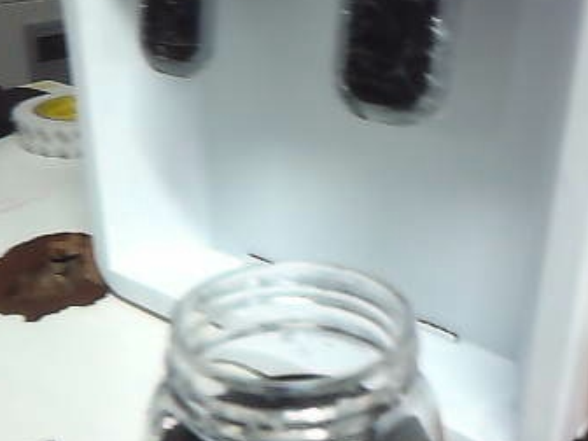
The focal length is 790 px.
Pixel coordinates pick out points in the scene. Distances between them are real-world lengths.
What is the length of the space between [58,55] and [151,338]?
60.50 inches

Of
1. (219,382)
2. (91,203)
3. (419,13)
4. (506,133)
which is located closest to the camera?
(219,382)

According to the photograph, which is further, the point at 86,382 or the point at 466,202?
the point at 86,382

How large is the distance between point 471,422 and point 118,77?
216 millimetres

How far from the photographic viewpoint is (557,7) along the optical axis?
0.811 ft

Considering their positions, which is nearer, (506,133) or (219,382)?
(219,382)

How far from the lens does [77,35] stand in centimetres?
35.6

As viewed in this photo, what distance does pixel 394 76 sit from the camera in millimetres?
252

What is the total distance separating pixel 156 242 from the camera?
41.0 cm

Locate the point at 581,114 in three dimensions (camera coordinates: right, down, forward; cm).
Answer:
(7.9, -2.9, 22.1)

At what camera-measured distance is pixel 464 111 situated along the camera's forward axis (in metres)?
0.29

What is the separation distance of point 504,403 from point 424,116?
0.12 m

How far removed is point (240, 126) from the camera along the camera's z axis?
1.218ft

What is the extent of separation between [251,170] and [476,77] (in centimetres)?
13.3

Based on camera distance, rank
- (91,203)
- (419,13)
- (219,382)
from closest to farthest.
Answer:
(219,382), (419,13), (91,203)

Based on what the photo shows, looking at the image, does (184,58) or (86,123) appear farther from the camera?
(86,123)

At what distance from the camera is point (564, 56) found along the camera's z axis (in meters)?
0.24

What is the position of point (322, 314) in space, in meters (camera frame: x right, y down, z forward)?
(0.006, 0.018, 0.151)

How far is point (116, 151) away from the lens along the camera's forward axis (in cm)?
38.2

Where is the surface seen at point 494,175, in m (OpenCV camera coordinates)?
(0.074, -0.016, 0.295)

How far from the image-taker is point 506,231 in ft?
0.99

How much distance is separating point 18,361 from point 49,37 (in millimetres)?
1527

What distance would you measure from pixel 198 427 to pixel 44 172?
0.49m
